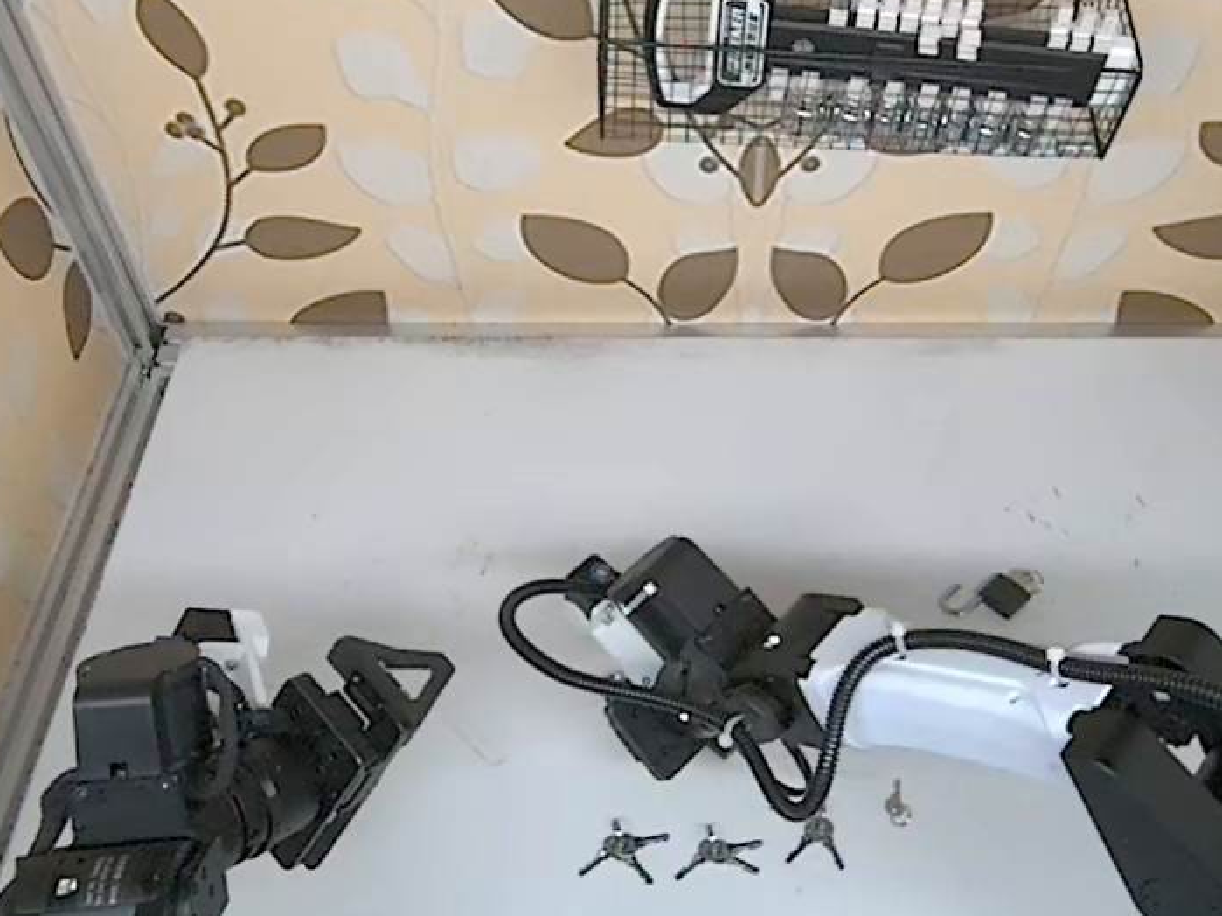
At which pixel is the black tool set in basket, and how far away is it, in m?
(721, 35), 0.858 m
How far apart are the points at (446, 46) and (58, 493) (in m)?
0.538
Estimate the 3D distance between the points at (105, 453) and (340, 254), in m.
0.289
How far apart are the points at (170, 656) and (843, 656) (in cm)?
33.4
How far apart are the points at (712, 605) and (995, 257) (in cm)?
57.8
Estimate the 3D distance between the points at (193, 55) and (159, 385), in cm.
31.7
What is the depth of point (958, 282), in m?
1.219
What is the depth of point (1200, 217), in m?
1.155
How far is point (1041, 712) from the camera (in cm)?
56.7
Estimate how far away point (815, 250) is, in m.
1.200
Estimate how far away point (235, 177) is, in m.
1.139
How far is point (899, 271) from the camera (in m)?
1.220
